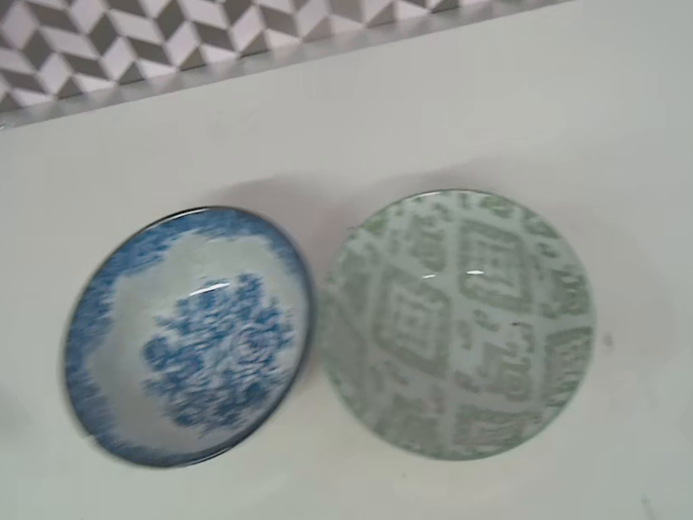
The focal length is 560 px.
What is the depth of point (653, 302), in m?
0.289
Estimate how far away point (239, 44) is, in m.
0.412
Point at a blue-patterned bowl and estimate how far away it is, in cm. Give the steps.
Pixel: (192, 318)
Opposite edges: (109, 256), (268, 415)
Size in pixels = sqrt((268 - 109)^2 + (415 - 256)^2) = 225 px
Actual size: about 11.0 cm
Depth = focal length * actual size / size in pixels = 560 * 11.0 / 225 = 27.4 cm
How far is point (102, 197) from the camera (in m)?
0.382
